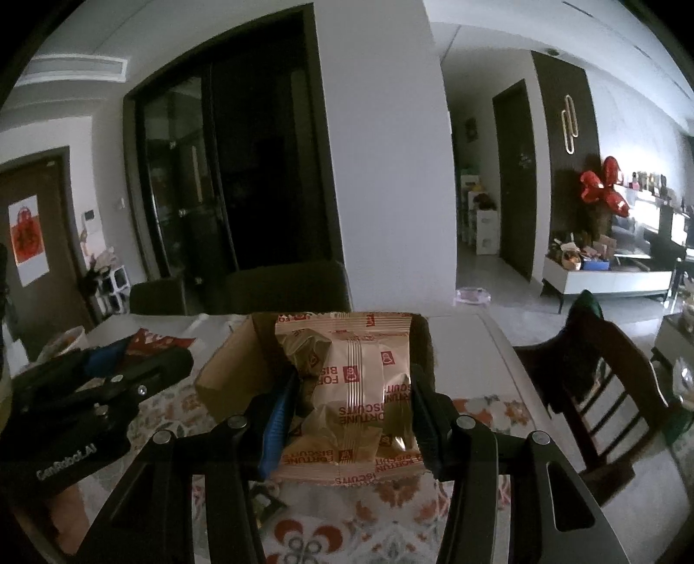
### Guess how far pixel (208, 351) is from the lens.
54.8 centimetres

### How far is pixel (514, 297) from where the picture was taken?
208.4 centimetres

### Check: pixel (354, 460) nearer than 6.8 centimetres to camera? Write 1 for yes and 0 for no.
0

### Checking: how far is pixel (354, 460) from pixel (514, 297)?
247.5 centimetres

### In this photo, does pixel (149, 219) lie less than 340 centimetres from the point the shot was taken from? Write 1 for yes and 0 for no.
1

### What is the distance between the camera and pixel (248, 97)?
117.5 centimetres

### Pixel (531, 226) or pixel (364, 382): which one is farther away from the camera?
pixel (531, 226)

